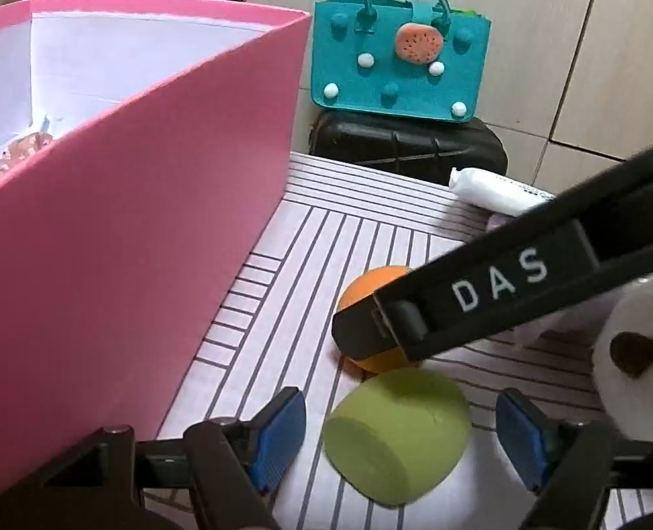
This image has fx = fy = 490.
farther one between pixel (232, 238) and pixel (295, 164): pixel (295, 164)
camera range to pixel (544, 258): 8.2 centimetres
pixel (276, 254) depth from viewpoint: 25.4 centimetres
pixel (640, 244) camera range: 7.1 centimetres
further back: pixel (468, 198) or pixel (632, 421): pixel (468, 198)
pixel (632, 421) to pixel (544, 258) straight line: 11.9 centimetres
